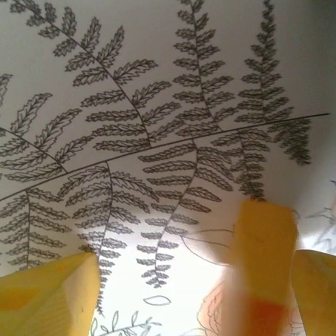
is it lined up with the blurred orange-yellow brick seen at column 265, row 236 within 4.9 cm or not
Yes
